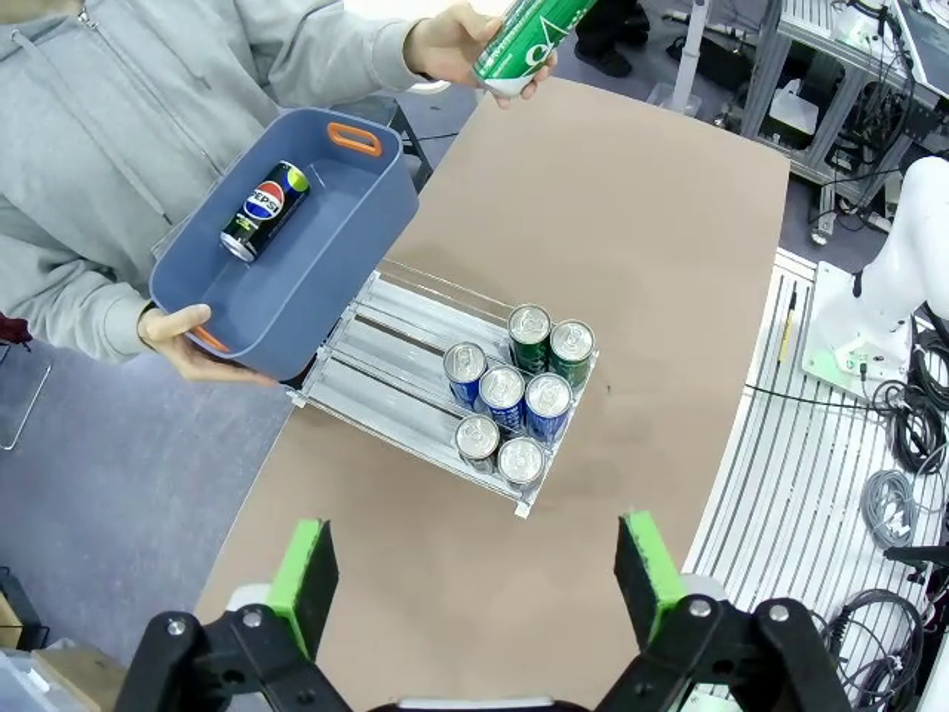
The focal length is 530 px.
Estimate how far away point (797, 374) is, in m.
0.841
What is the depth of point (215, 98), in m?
0.571
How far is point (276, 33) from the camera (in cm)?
60.4
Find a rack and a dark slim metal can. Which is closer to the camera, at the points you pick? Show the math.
Rack: at (377, 374), depth ≈ 76.6 cm
Dark slim metal can: at (571, 337), depth ≈ 60.8 cm
Compare the depths: 60.8 < 76.6
Closer: dark slim metal can
